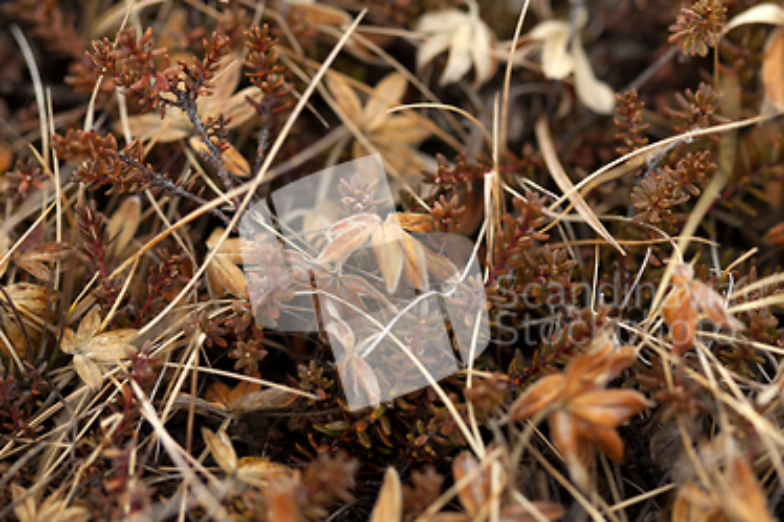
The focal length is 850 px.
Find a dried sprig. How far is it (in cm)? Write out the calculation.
Position in the image: (583, 405)
Edges: (571, 476), (611, 340)
Apparent span = √((611 − 571)² + (476 − 340)²) = 142 px
Real span ≈ 3.6 cm
Depth = focal length × real span ÷ apparent span = 850 × 3.6 ÷ 142 = 21.5 cm
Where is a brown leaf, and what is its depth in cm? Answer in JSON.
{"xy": [386, 510], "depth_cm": 20.4}
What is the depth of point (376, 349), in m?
0.246
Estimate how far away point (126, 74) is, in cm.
23.6
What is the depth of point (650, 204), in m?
0.254
